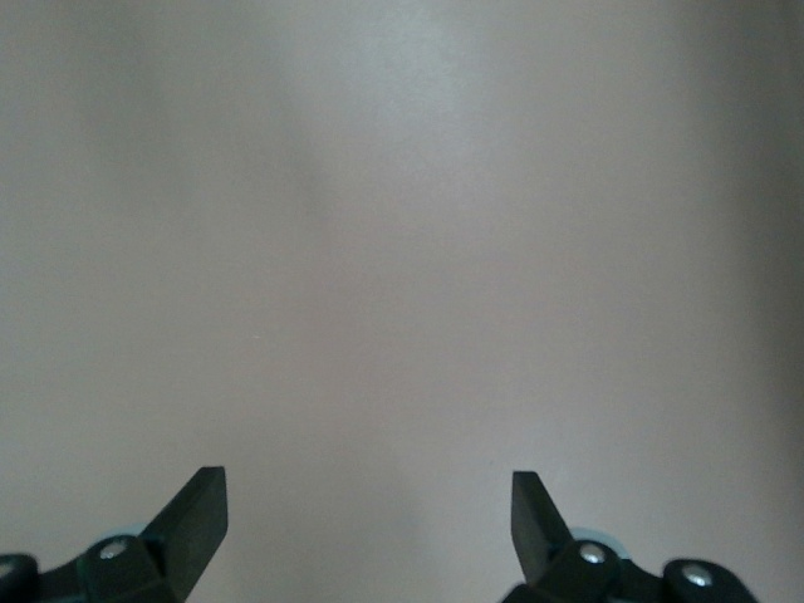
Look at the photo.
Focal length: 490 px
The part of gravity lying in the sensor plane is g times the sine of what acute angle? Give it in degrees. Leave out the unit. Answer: 2
